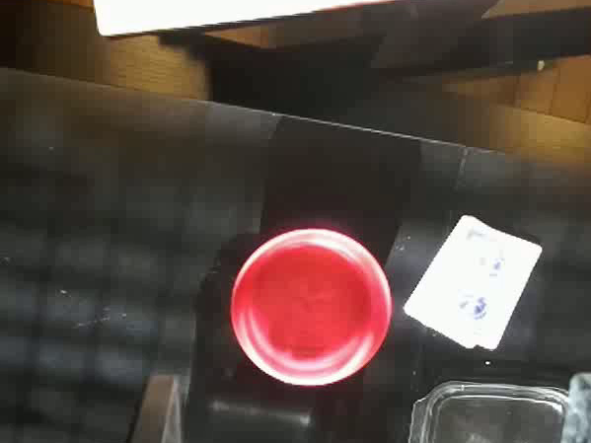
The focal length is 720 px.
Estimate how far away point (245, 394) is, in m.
0.620
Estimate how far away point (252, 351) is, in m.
0.574
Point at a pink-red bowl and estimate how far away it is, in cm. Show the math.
Position in the image: (310, 308)
Edges: (230, 307), (392, 307)
Span in the image = 392 − 230 = 162 px
Actual span ≈ 12.8 cm
Distance = focal length × actual span / span in the image = 720 × 12.8 / 162 = 56.9 cm
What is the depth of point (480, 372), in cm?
59.6
